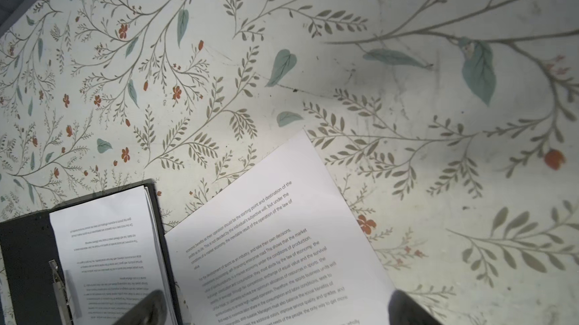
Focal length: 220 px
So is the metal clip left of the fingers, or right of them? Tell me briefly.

Left.

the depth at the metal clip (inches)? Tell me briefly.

About 12.6 inches.

